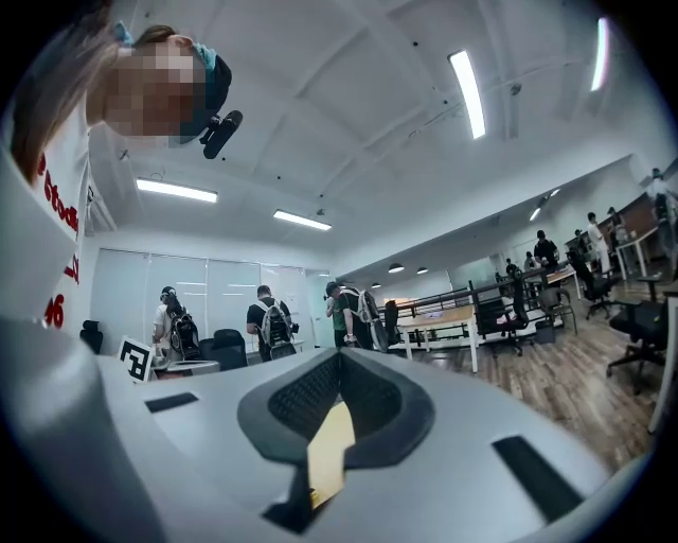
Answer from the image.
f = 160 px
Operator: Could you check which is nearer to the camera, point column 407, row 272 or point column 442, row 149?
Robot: Point column 442, row 149
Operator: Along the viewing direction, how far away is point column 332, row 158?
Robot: 2.55 m
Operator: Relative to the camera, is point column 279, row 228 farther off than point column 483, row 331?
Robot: Yes
